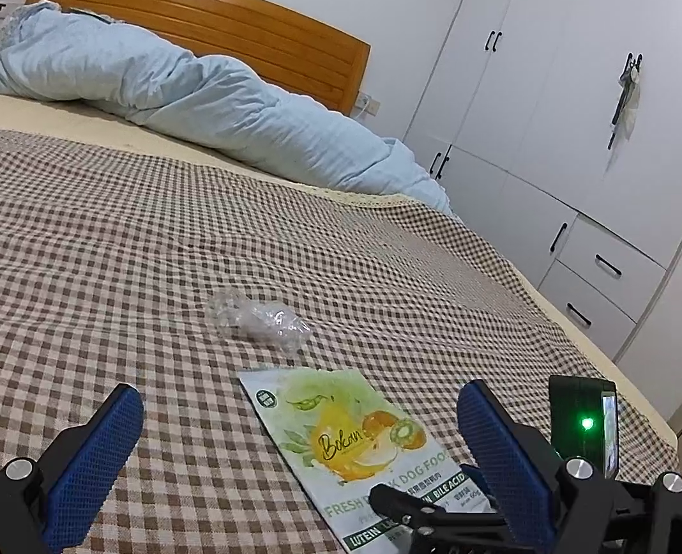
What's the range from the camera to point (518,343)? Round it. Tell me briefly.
The z-distance from the camera to point (518,343) is 57 cm.
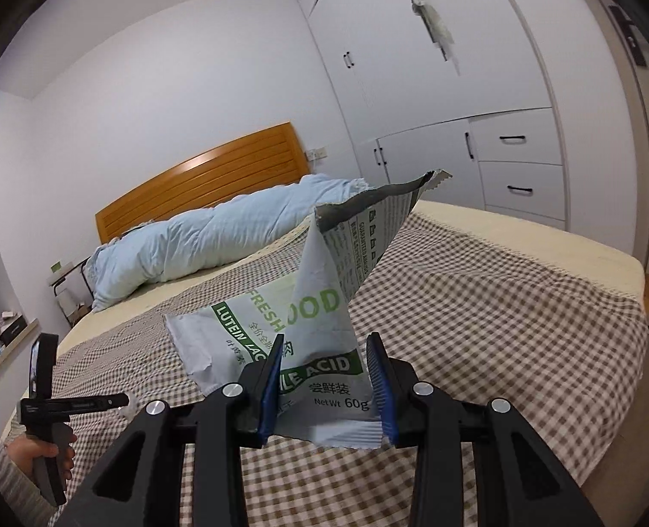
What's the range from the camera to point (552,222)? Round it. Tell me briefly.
The z-distance from the camera to point (552,222) is 70 cm.
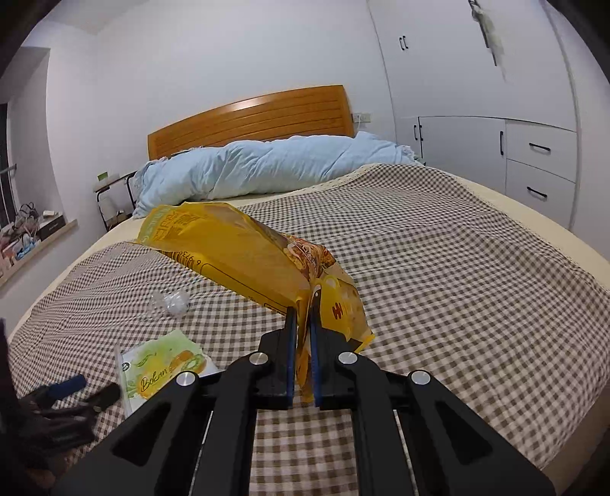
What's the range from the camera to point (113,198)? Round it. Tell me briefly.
The z-distance from the camera to point (113,198) is 153 cm.
